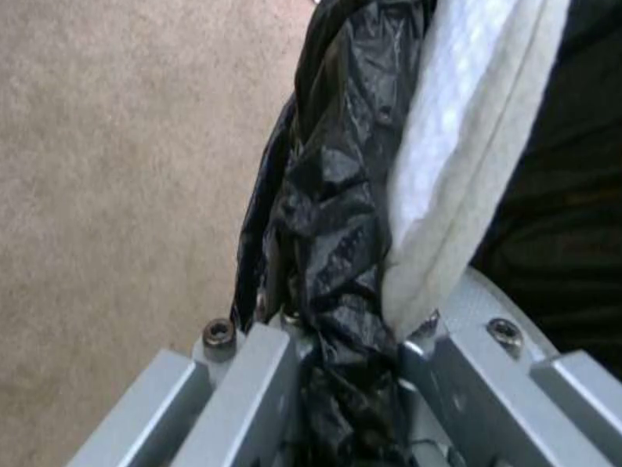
> What depth would a depth sensor at the camera report for the black liner located at [339, 178]? Use a full sentence.
Judging by eye, the black liner located at [339, 178] is 0.097 meters from the camera.
> does pixel [444, 34] exceed 0.067 meters in distance from the camera
yes
> am i right that pixel [124, 295] is further from camera than pixel [353, 70]
yes
> Estimate how far from the lens pixel [50, 352] is. Use a full sentence.
Measured from the camera, pixel [50, 352] is 0.376 meters away.
> whether pixel [327, 343] is farther from the viewer than pixel [2, 36]
no
> Looking at this photo, what's the depth of pixel [461, 148]? Use a full sentence.
The range from the camera to pixel [461, 148] is 0.092 meters.
> I need the actual distance from pixel [461, 148] to the black liner located at [339, 178], not the on-screen one. Use a full sentence.
A string stretched from pixel [461, 148] to the black liner located at [339, 178] would measure 0.029 meters.
